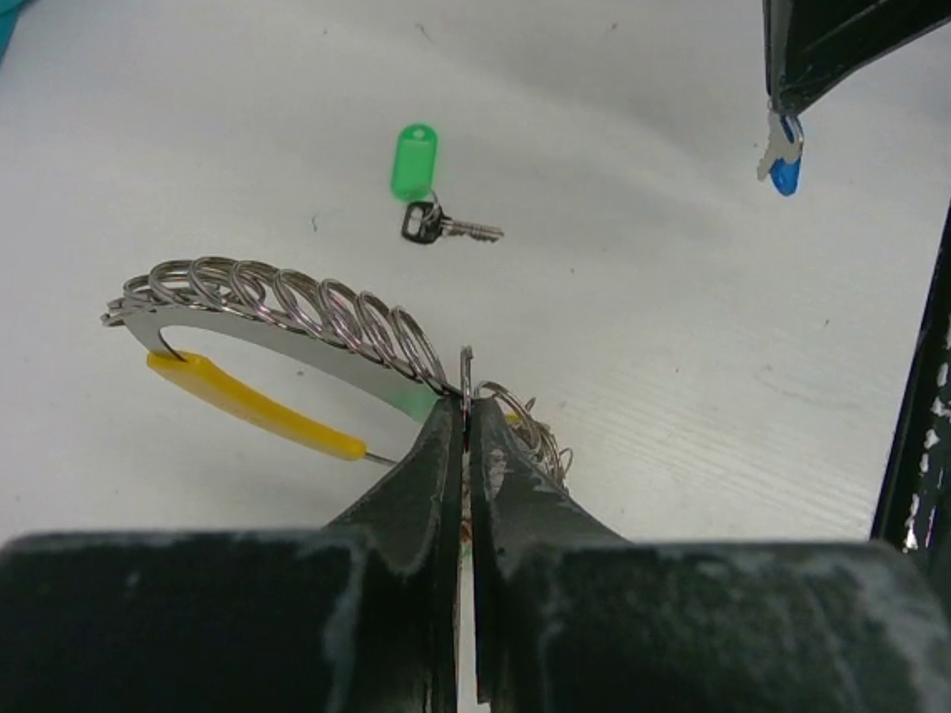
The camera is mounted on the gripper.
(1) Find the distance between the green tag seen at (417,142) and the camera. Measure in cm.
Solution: 35.4 cm
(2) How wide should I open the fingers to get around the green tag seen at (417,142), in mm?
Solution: 22 mm
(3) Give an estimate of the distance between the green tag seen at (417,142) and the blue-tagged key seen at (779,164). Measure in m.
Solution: 0.182 m
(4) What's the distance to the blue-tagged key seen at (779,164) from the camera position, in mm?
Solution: 286 mm
